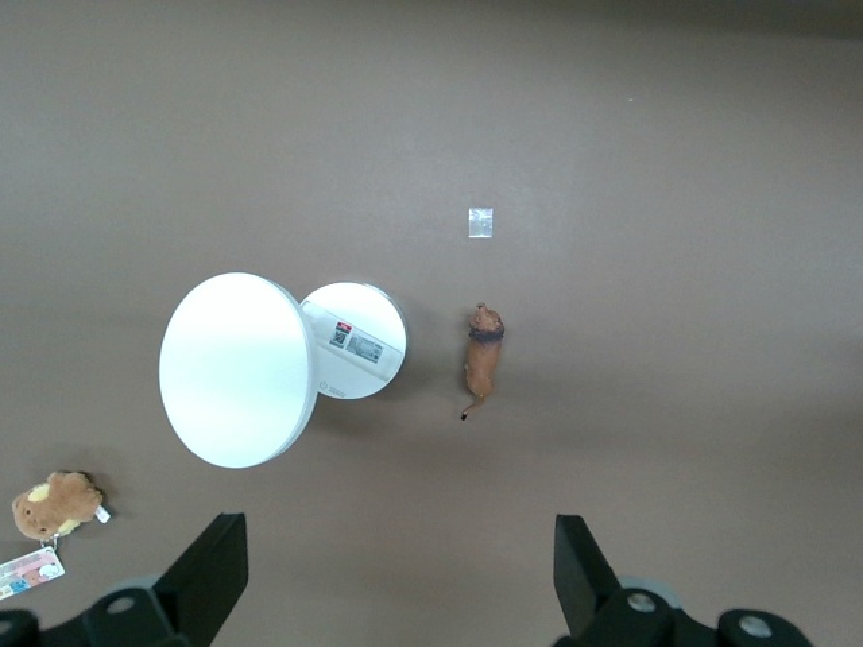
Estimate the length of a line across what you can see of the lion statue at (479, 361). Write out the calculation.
True size ≈ 3.1 cm
Edge pixels: (464, 360), (496, 364)
Size in pixels = √((496 - 464)² + (364 - 360)²) = 32 px
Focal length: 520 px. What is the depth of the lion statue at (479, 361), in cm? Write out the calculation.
Distance = focal length × true size / size in pixels = 520 × 3.1 / 32 = 50.4 cm
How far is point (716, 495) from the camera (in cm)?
56.8
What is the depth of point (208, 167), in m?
0.532
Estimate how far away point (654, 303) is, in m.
0.545
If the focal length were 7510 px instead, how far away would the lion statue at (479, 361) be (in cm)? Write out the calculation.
Distance = focal length × true size / size in pixels = 7510 × 3.1 / 32 = 727.5 cm
